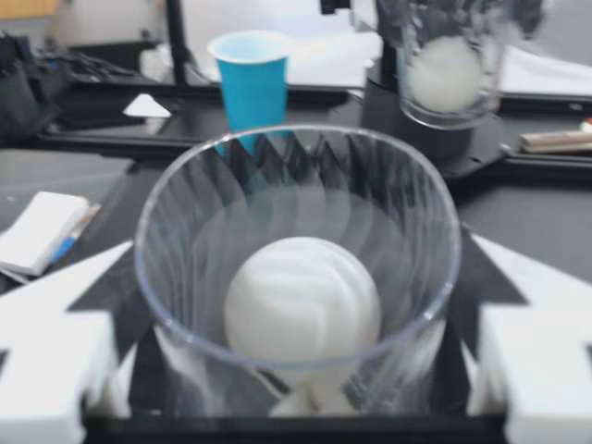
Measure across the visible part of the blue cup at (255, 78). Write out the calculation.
True size ≈ 7.3 cm
Endpoints: (221, 84), (285, 73)
Apparent size = sqrt((285 - 221)^2 + (84 - 73)^2) = 65 px
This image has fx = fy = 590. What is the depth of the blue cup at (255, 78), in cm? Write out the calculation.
Distance from the camera = focal length * true size / apparent size = 590 * 7.3 / 65 = 66.3 cm
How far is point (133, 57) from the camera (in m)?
2.247
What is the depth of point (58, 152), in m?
0.701
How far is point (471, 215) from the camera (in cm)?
58.2
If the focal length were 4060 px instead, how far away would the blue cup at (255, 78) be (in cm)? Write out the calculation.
Distance from the camera = focal length * true size / apparent size = 4060 * 7.3 / 65 = 456.0 cm
